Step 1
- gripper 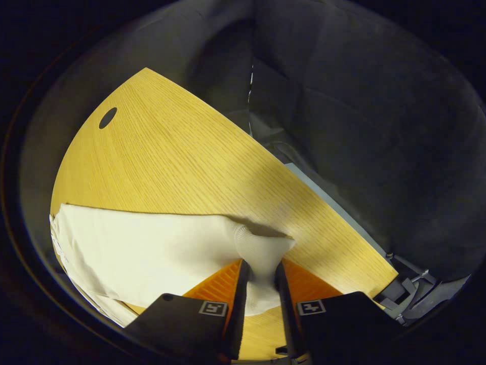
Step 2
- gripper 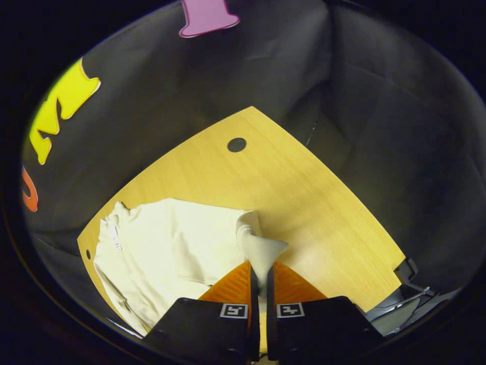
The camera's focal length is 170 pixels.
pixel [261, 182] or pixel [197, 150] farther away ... pixel [197, 150]
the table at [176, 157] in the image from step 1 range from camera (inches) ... 7.0
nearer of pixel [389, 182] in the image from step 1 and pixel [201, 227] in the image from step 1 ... pixel [201, 227] in the image from step 1
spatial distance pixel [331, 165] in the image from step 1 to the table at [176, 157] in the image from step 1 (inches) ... 25.3
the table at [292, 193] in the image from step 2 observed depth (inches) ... 14.3
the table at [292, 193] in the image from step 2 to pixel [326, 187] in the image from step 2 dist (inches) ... 3.4
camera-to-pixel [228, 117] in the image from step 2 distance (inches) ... 21.8
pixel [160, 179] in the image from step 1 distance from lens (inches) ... 6.9
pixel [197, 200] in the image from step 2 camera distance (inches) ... 15.9
